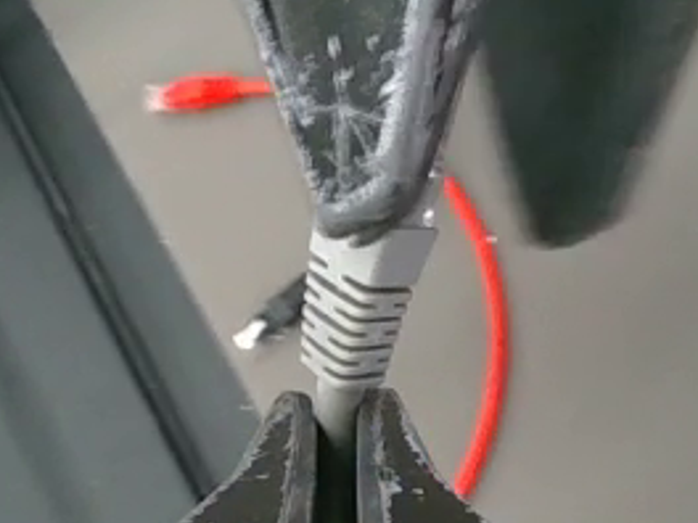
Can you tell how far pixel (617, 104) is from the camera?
About 5.0 inches
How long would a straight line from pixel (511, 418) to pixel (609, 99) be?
About 11.5 inches
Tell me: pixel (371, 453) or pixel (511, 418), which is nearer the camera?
Pixel (371, 453)
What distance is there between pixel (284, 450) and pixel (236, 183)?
About 14.5 inches
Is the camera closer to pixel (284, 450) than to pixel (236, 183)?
Yes
